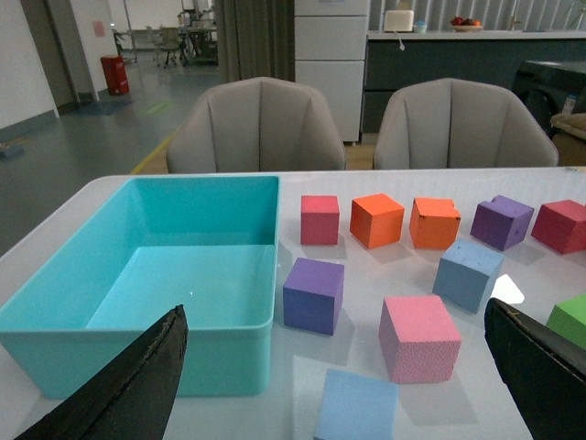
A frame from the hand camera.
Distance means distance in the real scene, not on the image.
Prompt: What's the distance between point <30, 422> and point <290, 102>?
Response: 879 mm

Prompt: Find the depth of point <502, 188>.
Response: 767 mm

Prompt: Can you tell how far point <295, 166> is from the camera?
Response: 1027 mm

Prompt: How far from point <249, 237> is point <502, 188>?
Response: 550 mm

